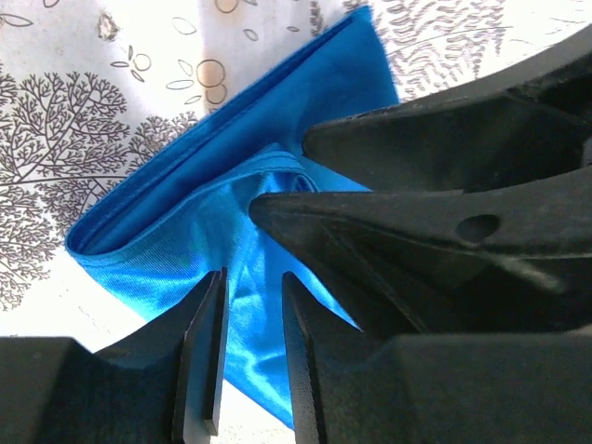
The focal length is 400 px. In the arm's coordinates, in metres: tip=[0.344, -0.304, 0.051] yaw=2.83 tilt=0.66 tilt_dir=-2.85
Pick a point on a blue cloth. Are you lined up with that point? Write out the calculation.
Blue cloth: pixel (169, 230)
Spot straight below the gripper: (226, 251)
Offset right in the picture ≈ -0.022 m
Offset up in the picture ≈ 0.016 m
Picture right, in the arm's axes = (cos(yaw), sin(yaw)) = (cos(2.83), sin(2.83)) = (-0.952, 0.307)
Picture up, in the arm's axes = (-sin(yaw), cos(yaw)) = (-0.307, -0.952)
Move = offset right * picture right + offset up * picture up = -0.022 * (-0.952, 0.307) + 0.016 * (-0.307, -0.952) = (0.016, -0.022) m
Target = tip + move = (0.344, -0.304) + (0.016, -0.022) = (0.360, -0.326) m
Length of the move = sqrt(0.016^2 + (-0.022)^2) = 0.027 m
Lined up (within 0.02 m)? 0.027 >= 0.02, so no
